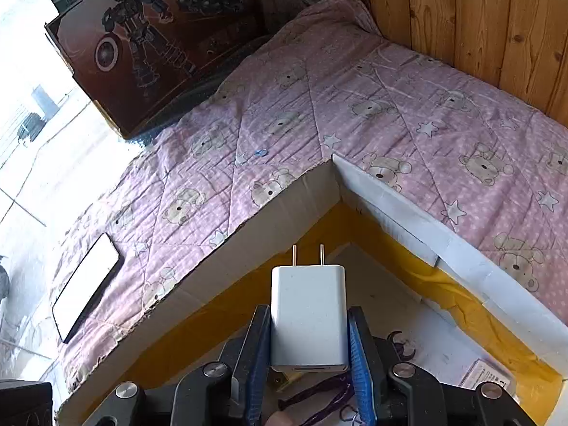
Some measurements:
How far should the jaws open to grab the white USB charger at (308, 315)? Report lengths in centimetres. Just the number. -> 3.1
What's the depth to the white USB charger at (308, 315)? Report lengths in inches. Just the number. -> 4.4
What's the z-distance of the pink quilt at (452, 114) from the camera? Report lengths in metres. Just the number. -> 0.348
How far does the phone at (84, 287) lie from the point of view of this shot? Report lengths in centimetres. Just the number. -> 34.4
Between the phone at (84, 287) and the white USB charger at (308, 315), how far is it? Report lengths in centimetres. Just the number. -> 40.9
